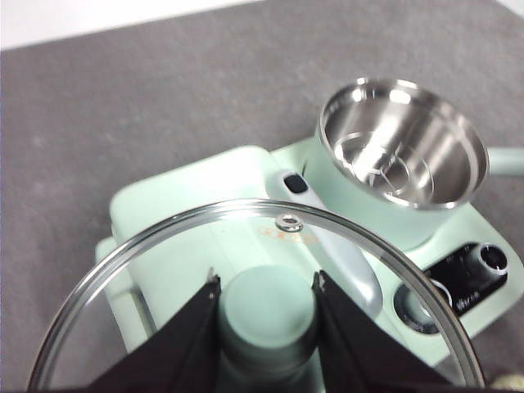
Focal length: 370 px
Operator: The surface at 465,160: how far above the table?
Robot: 0.120 m
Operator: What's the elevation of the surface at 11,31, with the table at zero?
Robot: 0.026 m
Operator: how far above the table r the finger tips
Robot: 0.257 m
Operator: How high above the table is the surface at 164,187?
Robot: 0.090 m
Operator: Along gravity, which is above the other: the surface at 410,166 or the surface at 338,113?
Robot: the surface at 338,113
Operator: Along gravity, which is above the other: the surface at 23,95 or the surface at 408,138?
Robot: the surface at 408,138
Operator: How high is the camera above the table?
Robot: 0.374 m
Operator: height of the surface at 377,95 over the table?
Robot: 0.135 m
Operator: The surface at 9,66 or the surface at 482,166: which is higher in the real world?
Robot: the surface at 482,166
